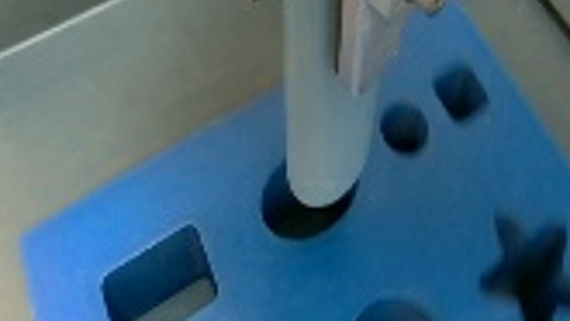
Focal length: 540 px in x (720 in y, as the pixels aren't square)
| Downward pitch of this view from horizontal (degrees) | 62 |
